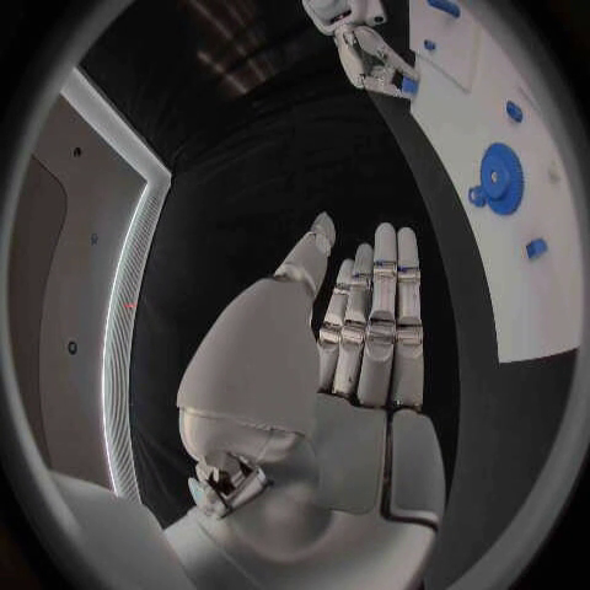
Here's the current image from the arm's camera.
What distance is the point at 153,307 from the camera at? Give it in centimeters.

roughly 79.6 centimeters

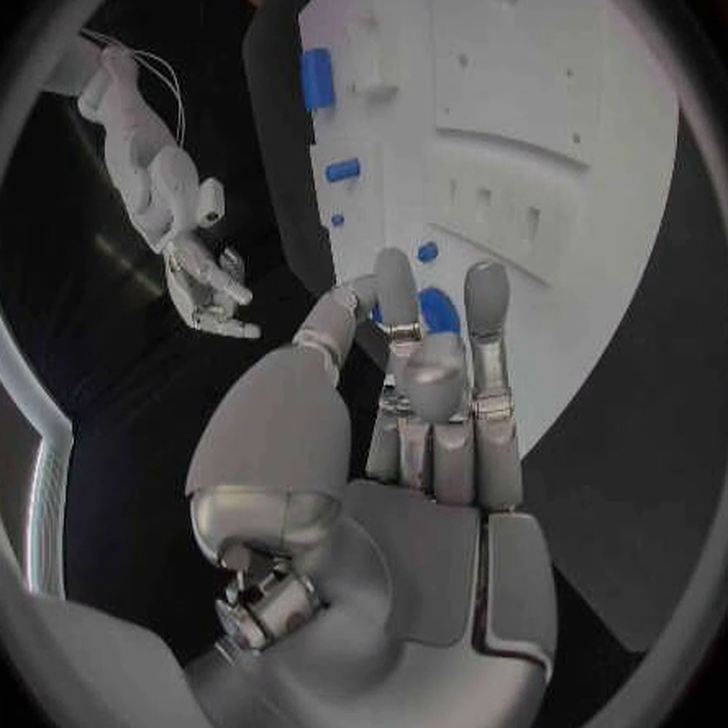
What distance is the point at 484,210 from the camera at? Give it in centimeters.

roughly 13.2 centimeters

